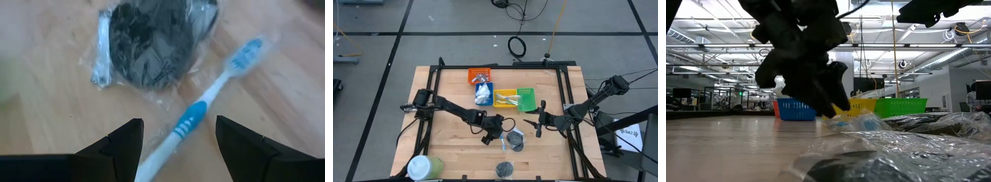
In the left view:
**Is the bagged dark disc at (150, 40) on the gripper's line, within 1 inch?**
No.

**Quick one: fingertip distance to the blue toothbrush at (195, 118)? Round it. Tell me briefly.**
approx 1 inch

